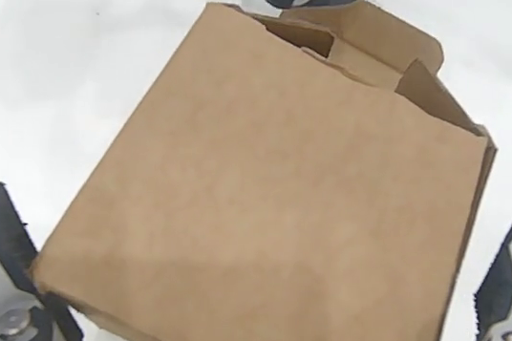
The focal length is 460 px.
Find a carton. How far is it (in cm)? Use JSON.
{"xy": [271, 227], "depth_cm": 9.4}
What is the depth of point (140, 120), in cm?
10.0
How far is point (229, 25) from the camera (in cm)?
11.4
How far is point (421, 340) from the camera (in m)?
0.092
